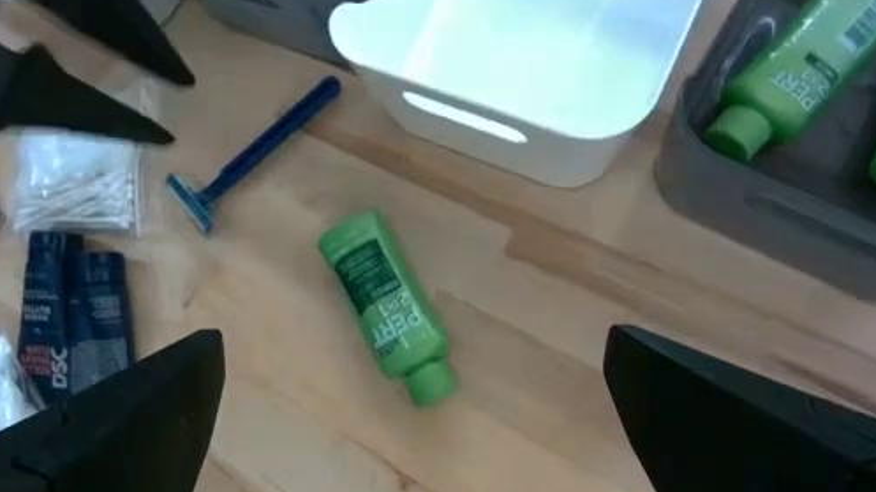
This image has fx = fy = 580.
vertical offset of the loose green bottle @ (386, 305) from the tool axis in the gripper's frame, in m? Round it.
down: 0.06 m
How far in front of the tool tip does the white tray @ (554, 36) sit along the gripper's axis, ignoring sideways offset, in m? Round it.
approx. 0.23 m
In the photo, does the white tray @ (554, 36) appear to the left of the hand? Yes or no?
no
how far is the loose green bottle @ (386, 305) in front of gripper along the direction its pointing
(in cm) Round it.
approx. 15 cm
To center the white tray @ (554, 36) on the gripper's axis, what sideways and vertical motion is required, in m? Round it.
right: 0.09 m, then up: 0.06 m
